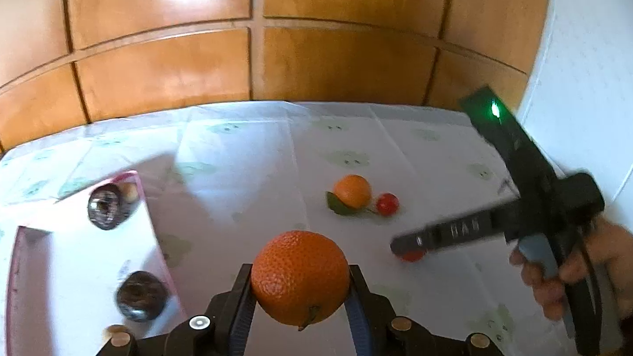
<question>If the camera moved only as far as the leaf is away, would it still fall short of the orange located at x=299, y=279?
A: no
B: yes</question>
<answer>A</answer>
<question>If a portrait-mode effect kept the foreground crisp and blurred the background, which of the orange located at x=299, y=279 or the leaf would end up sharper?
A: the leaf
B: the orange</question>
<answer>B</answer>
